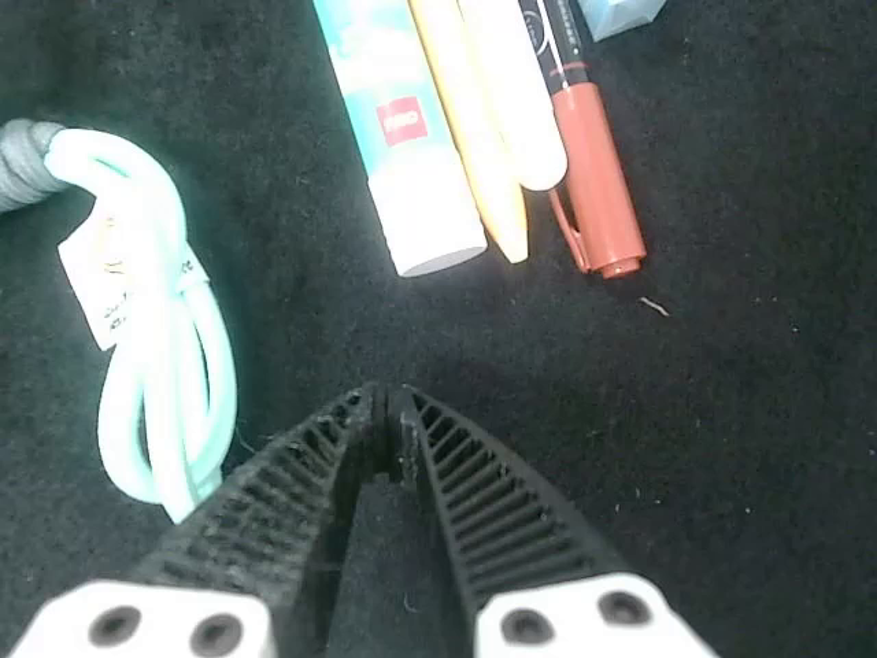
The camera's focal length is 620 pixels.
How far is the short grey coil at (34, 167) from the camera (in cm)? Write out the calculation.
True size ≈ 1.9 cm
Opposite edges: (34, 121), (34, 203)
Apparent size = 203 - 121 = 82 px
Distance = focal length · true size / apparent size = 620 · 1.9 / 82 = 14.4 cm
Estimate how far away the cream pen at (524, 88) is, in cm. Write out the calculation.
True size ≈ 1.2 cm
Opposite edges: (491, 99), (544, 82)
Apparent size = √((544 - 491)² + (99 - 82)²) = 56 px
Distance = focal length · true size / apparent size = 620 · 1.2 / 56 = 13.3 cm
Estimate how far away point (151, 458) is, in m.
0.136
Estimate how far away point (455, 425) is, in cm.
11.4
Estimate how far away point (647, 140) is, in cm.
14.7
